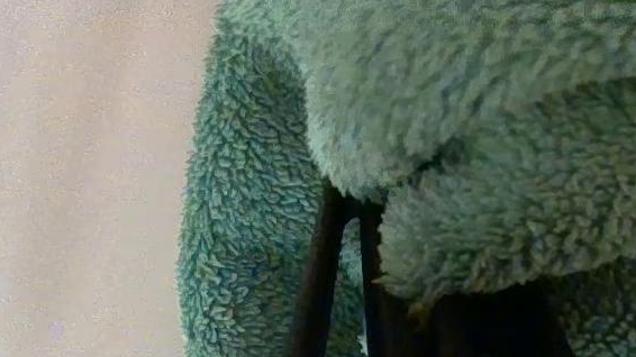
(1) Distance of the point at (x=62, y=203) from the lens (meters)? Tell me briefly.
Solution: Measured from the camera, the point at (x=62, y=203) is 0.196 m away.
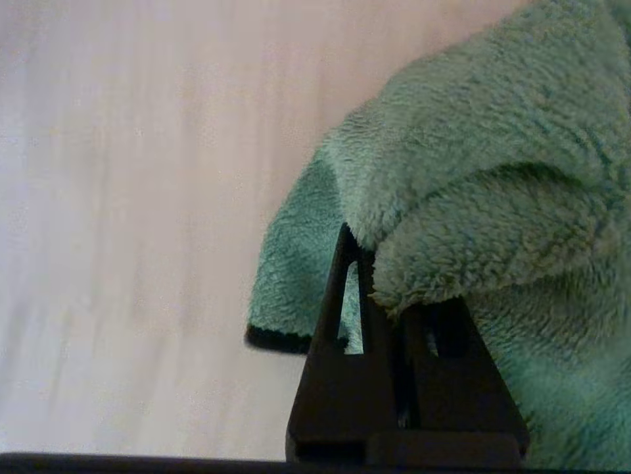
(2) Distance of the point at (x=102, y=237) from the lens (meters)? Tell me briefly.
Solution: Measured from the camera, the point at (x=102, y=237) is 0.158 m away.
